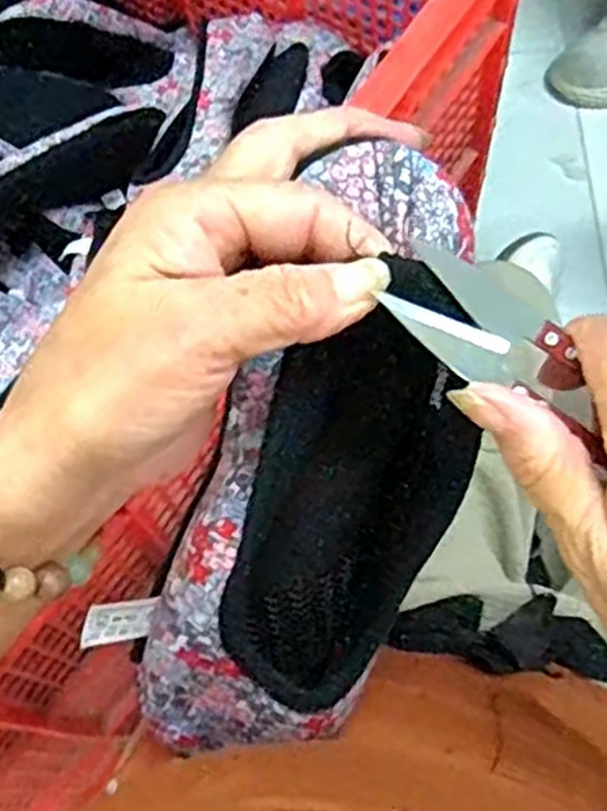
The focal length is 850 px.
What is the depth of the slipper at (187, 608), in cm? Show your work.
Edge pixels: (382, 140), (229, 746)
Physical span across the view ≈ 21.4 cm
Span in pixels = √((382 - 229)² + (746 - 140)²) = 625 px
Distance from the camera = focal length × physical span / span in pixels = 850 × 21.4 / 625 = 29.1 cm
